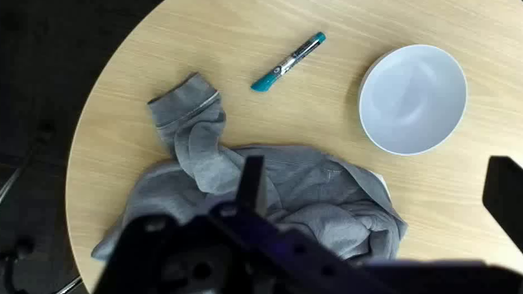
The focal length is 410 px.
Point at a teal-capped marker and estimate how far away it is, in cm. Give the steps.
Pixel: (283, 67)
Opposite edges: (255, 90), (324, 35)
Apparent span = sqrt((324 - 255)^2 + (90 - 35)^2) = 88 px
True span: about 13.1 cm
Depth = focal length * true span / apparent span = 410 * 13.1 / 88 = 61.0 cm
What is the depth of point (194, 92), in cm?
59.1
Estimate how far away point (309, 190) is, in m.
0.681
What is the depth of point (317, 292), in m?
0.079
